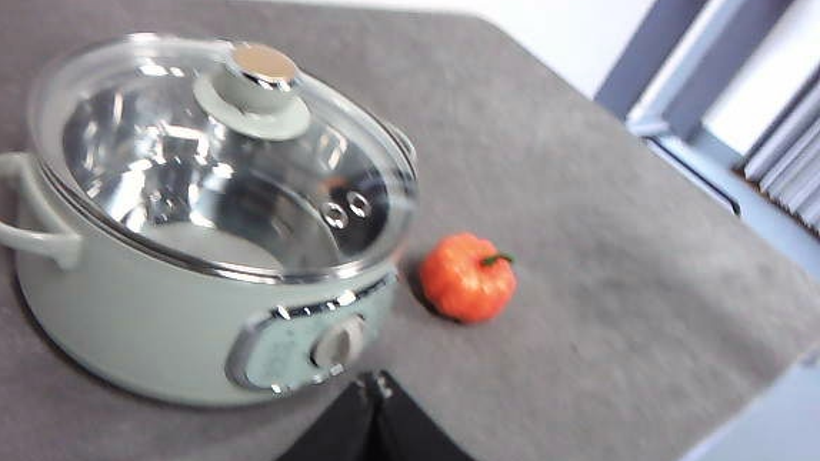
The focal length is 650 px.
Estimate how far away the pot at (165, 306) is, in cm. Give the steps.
Real size: about 23.3 cm
Opposite edges: (27, 114), (374, 332)
Size in pixels = sqrt((374 - 27)^2 + (332 - 114)^2) = 410 px
Depth = focal length * real size / size in pixels = 650 * 23.3 / 410 = 36.9 cm
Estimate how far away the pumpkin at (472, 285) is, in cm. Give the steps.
Real size: about 8.2 cm
Opposite edges: (430, 250), (502, 310)
Size in pixels = sqrt((502 - 430)^2 + (310 - 250)^2) = 94 px
Depth = focal length * real size / size in pixels = 650 * 8.2 / 94 = 56.7 cm
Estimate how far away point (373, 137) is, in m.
0.488
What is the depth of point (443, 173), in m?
0.748
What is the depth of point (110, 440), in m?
0.386
